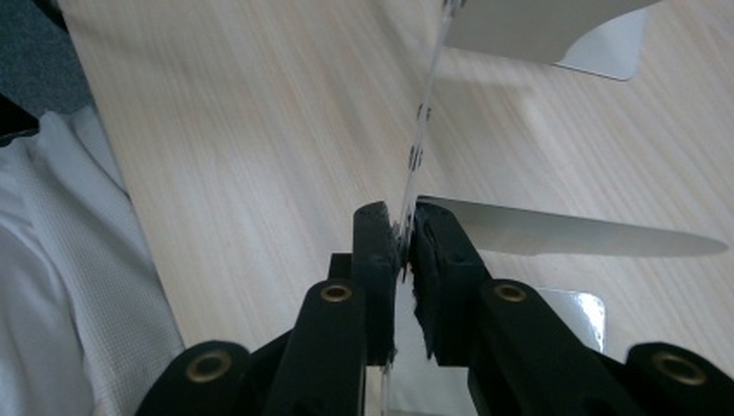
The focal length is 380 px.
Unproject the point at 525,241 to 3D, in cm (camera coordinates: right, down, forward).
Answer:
(10.6, 2.3, 25.0)

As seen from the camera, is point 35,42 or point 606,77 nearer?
point 606,77

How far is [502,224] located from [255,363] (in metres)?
0.220

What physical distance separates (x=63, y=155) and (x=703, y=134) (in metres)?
0.480

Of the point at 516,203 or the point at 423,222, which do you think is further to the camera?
the point at 516,203

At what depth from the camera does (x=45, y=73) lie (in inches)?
36.71

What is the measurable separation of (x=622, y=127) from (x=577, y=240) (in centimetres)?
8.8

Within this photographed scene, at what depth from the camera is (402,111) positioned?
0.267m

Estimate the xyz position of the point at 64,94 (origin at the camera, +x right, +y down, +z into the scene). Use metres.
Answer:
(-0.740, -0.277, 0.916)

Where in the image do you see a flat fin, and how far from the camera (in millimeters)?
(561, 229), 249 millimeters

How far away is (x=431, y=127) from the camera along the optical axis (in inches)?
10.42

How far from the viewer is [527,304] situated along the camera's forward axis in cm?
6.9

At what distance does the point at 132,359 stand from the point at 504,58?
332 millimetres

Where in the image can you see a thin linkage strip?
(421, 130)

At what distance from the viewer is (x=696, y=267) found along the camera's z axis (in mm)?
246

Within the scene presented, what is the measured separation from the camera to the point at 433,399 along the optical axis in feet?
0.774

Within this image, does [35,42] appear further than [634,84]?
Yes

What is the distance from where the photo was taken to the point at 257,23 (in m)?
0.280

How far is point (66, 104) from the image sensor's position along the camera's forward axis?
2.979 ft
